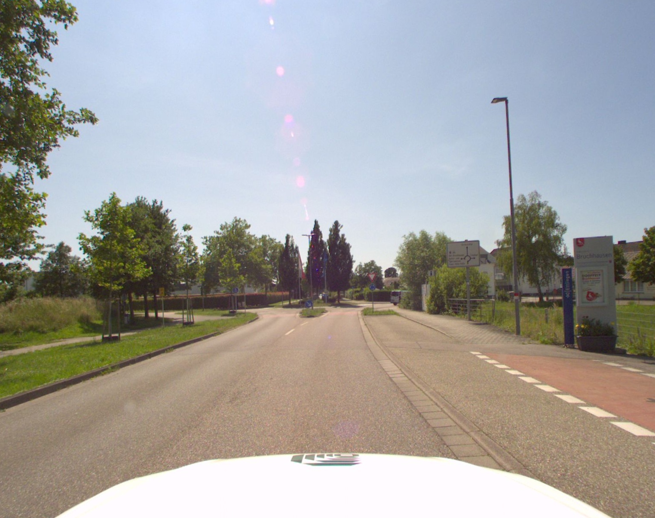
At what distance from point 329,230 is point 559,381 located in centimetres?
5248

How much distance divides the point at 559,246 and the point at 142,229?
157ft

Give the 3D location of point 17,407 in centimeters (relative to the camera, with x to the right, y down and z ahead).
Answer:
(-495, 233, 637)

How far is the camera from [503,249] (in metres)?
54.6

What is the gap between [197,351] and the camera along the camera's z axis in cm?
1256

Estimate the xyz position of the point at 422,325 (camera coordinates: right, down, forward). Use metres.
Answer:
(4.44, 3.14, 19.54)

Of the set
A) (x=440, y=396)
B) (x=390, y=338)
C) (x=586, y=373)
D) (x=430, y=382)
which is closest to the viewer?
(x=440, y=396)

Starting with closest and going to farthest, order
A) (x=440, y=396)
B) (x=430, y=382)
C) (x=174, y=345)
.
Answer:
(x=440, y=396)
(x=430, y=382)
(x=174, y=345)

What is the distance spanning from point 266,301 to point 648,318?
57.2 meters

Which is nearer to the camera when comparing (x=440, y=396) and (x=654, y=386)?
(x=440, y=396)

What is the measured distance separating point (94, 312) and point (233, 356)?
1269 inches

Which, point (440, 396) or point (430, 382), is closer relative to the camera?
point (440, 396)

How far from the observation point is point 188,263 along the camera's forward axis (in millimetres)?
31871

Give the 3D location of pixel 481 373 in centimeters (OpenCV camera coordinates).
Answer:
(299, 223, 807)

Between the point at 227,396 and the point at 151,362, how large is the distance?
5.47m

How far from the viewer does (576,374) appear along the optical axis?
8125mm

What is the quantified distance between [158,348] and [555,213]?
182 feet

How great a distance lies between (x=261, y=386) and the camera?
6977mm

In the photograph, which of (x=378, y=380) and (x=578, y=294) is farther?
(x=578, y=294)

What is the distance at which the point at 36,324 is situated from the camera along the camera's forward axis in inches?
1055

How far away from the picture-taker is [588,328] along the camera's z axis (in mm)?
11809

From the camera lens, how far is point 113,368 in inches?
378

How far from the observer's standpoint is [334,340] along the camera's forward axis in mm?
14402
